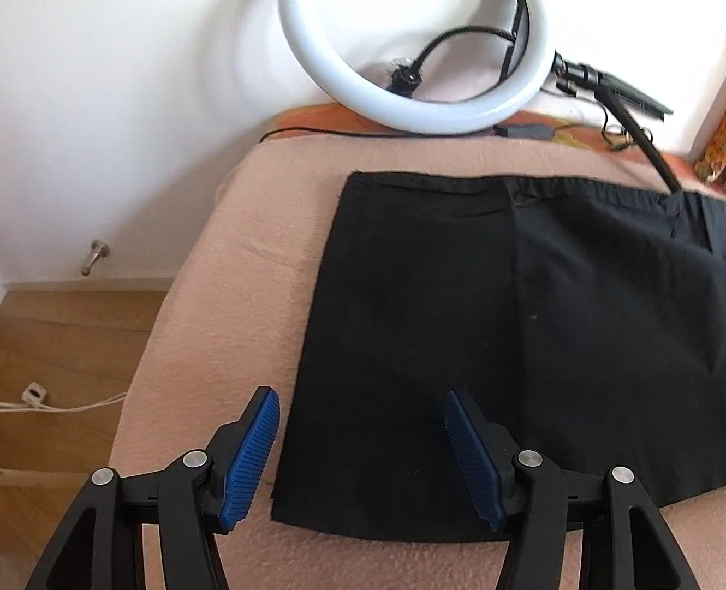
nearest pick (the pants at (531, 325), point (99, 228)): The pants at (531, 325)
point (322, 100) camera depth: 34 centimeters
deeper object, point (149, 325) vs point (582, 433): Point (149, 325)
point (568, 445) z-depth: 10 centimeters
